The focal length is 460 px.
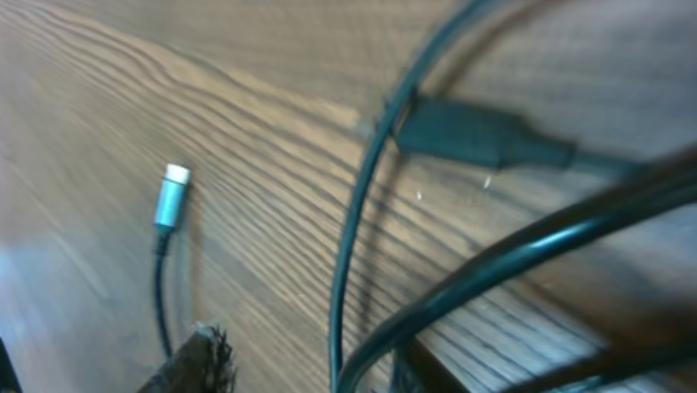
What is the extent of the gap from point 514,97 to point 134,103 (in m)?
0.20

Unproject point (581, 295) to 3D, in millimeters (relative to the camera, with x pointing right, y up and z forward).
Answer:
(50, -21, 103)

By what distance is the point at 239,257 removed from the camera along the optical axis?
0.19m

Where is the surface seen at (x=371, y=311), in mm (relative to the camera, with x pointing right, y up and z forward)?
(7, -35, 142)

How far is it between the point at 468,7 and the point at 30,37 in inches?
15.24

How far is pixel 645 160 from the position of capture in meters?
0.09

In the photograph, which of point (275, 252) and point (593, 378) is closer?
point (593, 378)

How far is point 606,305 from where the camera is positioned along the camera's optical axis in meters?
0.10

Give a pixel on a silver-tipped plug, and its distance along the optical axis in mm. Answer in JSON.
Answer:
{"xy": [172, 197], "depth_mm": 209}

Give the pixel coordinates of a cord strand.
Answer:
(337, 306)

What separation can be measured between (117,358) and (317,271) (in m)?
0.21

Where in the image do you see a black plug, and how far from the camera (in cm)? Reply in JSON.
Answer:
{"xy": [477, 140], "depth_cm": 11.4}

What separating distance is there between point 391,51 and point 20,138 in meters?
0.42

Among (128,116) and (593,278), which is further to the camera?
(128,116)

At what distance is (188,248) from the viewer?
0.698 ft

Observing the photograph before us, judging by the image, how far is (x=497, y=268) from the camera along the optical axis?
11.3cm

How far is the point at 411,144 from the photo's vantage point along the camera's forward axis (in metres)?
0.12

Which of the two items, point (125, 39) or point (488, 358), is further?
point (125, 39)

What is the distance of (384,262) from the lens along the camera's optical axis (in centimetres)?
13.7

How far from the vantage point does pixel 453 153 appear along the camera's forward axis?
118 mm
